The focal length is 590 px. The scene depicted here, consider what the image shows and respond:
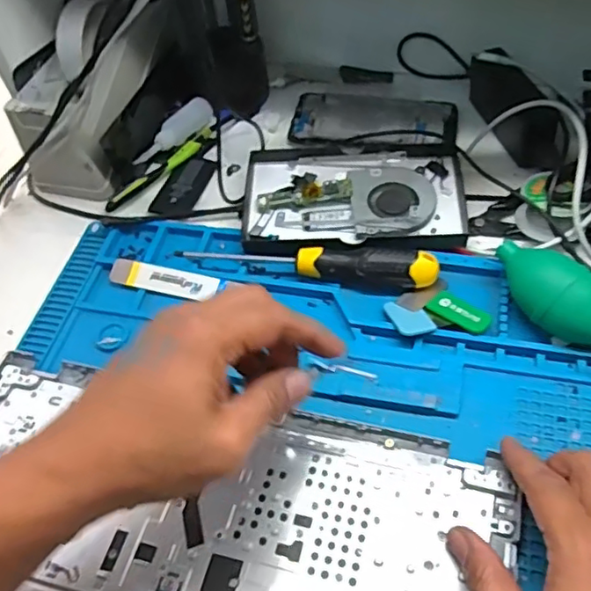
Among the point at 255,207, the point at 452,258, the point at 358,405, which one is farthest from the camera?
the point at 255,207

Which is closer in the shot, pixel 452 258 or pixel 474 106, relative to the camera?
pixel 452 258

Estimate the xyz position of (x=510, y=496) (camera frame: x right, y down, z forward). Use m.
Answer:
(0.129, 0.121, 0.349)

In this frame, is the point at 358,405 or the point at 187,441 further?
the point at 358,405

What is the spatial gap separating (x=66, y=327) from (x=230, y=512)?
0.20 meters

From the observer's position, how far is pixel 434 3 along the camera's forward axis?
2.537 feet

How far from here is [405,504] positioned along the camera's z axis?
353 mm

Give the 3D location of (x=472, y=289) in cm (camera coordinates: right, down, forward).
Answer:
(13.5, -0.4, 44.5)

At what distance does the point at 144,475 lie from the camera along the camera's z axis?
0.27 meters

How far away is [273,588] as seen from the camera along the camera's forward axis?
33.2 centimetres

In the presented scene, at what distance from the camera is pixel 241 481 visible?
0.37 metres

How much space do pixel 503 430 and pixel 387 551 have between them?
110 mm

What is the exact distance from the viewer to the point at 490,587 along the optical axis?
0.29m

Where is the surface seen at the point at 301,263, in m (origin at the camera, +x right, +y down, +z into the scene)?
(0.005, -0.024, 0.452)

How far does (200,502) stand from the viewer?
0.37m

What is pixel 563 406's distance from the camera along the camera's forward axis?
15.19 inches

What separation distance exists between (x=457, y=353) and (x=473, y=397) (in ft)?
0.11

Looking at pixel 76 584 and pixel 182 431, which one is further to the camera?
pixel 76 584

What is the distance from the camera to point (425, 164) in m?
0.51

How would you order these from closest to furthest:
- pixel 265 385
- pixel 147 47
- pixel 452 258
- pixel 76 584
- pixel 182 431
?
pixel 182 431 < pixel 265 385 < pixel 76 584 < pixel 452 258 < pixel 147 47

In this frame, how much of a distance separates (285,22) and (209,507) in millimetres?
469

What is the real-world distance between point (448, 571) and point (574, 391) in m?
0.15

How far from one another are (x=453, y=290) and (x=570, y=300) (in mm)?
86
